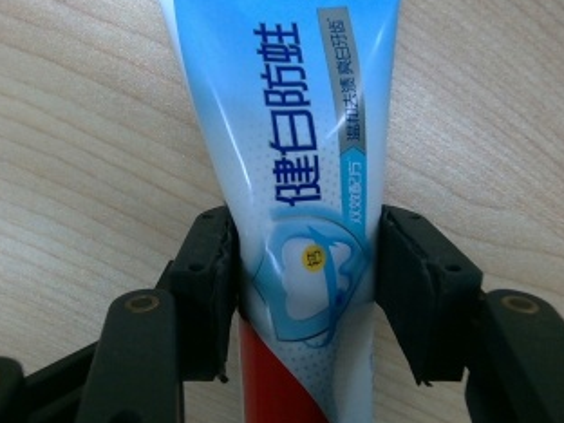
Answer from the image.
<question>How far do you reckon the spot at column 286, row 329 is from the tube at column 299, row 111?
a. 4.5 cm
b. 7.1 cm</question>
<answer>a. 4.5 cm</answer>
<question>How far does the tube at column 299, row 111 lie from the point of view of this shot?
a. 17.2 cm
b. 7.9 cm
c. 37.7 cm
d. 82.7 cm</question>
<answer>b. 7.9 cm</answer>
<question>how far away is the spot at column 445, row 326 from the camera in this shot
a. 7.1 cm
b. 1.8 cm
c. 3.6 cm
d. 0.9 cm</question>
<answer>a. 7.1 cm</answer>
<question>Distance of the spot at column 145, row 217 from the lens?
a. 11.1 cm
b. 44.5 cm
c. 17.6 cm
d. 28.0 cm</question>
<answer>a. 11.1 cm</answer>
